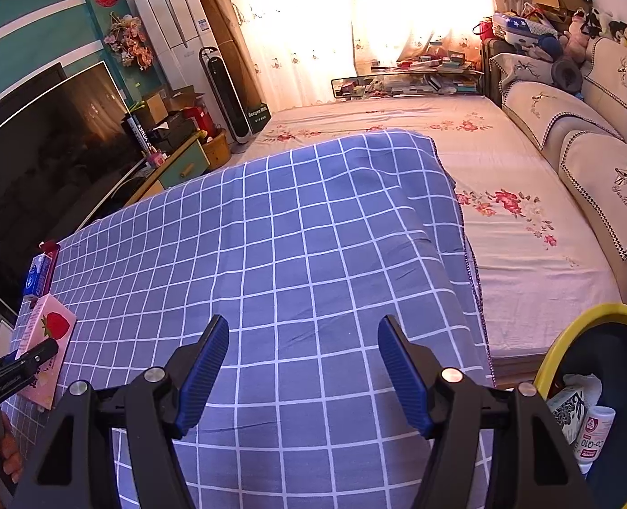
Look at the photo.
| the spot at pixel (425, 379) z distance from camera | 7.4 cm. |
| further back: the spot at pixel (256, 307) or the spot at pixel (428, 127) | The spot at pixel (428, 127). |
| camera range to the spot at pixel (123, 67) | 143.3 cm. |
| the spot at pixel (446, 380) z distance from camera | 7.1 cm. |
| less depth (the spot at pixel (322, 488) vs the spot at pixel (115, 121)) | The spot at pixel (322, 488). |
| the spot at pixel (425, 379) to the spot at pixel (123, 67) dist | 254.3 cm. |
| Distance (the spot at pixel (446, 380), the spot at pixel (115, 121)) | 214.4 cm. |
